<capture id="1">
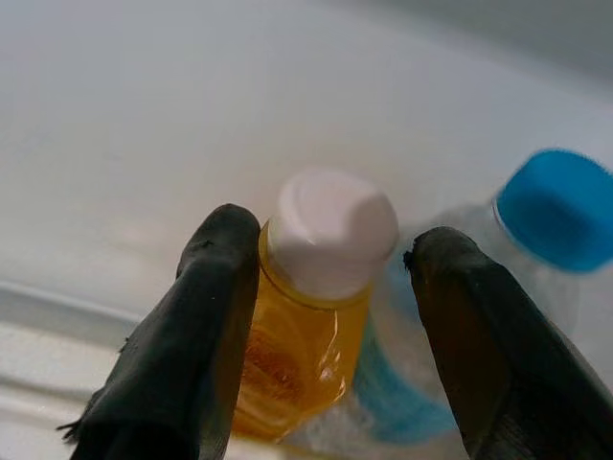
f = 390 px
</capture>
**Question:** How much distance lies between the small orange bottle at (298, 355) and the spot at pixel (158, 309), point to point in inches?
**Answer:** 1.8

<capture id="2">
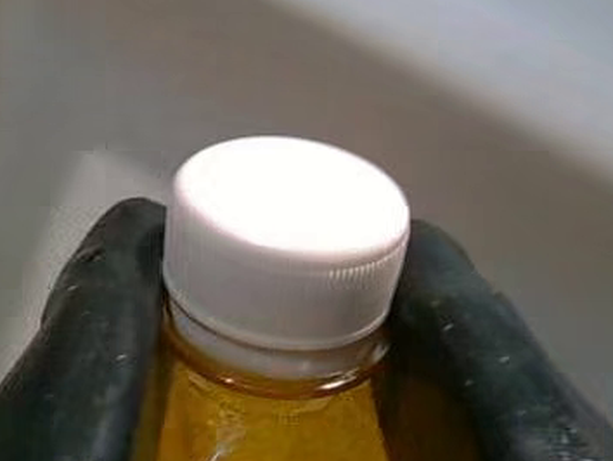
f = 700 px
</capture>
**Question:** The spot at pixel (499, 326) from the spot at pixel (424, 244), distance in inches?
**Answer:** 0.7

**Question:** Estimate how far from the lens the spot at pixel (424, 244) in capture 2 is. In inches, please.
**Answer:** 3.4

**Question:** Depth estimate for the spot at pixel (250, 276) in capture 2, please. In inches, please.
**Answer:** 2.8

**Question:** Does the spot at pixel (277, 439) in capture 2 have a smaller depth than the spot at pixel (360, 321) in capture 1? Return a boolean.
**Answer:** True

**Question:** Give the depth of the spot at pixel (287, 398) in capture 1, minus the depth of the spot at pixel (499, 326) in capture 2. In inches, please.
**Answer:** 1.5

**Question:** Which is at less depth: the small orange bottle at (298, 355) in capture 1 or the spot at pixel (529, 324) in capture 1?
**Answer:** spot at pixel (529, 324) in capture 1

